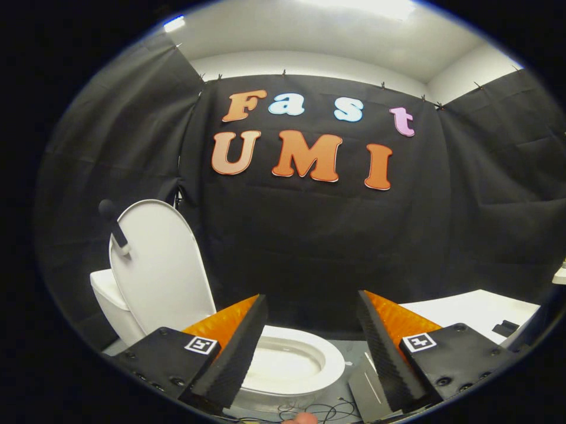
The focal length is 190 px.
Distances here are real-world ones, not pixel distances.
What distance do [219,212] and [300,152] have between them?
71.1 cm

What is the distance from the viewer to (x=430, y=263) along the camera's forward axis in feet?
3.297

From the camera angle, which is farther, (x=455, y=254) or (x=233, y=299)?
(x=233, y=299)

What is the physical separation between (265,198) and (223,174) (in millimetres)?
374

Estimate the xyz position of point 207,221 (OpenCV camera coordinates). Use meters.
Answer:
(-0.563, 0.078, 1.321)

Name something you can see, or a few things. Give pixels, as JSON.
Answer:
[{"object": "tank", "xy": [108, 294]}, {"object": "white table", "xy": [473, 312]}, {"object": "dark handle", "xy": [113, 227]}]

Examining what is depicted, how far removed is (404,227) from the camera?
1048mm

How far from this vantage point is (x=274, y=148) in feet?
3.864

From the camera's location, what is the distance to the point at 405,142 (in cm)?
102.2

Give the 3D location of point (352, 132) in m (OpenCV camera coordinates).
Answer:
(0.431, -0.606, 1.079)

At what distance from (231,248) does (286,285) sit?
0.490 metres

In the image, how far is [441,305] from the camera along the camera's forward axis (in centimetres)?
42.0

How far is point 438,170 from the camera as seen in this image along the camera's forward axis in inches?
38.21

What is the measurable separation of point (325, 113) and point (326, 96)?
7.42 inches

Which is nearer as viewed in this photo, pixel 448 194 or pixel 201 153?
pixel 448 194

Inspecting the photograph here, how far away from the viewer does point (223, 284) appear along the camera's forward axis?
4.520 ft

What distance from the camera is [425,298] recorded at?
1016 mm
